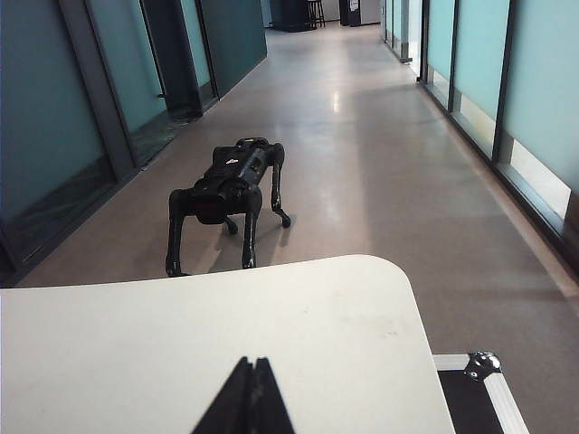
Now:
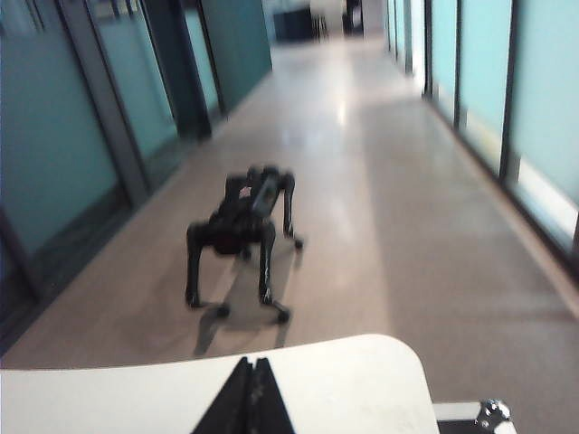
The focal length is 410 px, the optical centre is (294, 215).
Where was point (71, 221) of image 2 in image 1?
[52, 190]
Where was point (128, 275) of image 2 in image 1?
[109, 247]
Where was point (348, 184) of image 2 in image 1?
[339, 166]
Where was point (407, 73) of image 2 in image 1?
[402, 61]
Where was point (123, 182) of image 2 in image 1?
[108, 153]
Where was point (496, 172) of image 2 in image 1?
[488, 157]
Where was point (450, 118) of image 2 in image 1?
[445, 105]
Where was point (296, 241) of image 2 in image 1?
[283, 219]
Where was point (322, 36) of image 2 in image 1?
[318, 23]
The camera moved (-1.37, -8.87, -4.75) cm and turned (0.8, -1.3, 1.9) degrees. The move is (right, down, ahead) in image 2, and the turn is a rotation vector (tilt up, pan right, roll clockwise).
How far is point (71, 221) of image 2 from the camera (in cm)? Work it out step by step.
In image 1: (52, 190)
Lens distortion: small
With the camera's turn undone = (52, 190) rotated by (-0.8, 1.3, -1.9) degrees = (64, 204)
Shift in y = 204 - 221 = -17 px
Pixels from centre = 204 - 215 = -11 px
Depth = (focal length * move down - pixels from centre * move ahead) / shift = (410 * (-8.87) - (-11) * (-4.75)) / (-17) = (-3636.7 - 52.25) / (-17) = -3688.95 / (-17) = 217.0 cm
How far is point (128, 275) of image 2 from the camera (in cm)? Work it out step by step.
In image 1: (109, 247)
Lens distortion: small
With the camera's turn undone = (109, 247) rotated by (-0.8, 1.3, -1.9) degrees = (121, 258)
Shift in y = 258 - 275 = -17 px
Pixels from centre = 258 - 215 = 43 px
Depth = (focal length * move down - pixels from centre * move ahead) / shift = (410 * (-8.87) - 43 * (-4.75)) / (-17) = (-3636.7 - (-204.25)) / (-17) = -3432.45 / (-17) = 201.9 cm
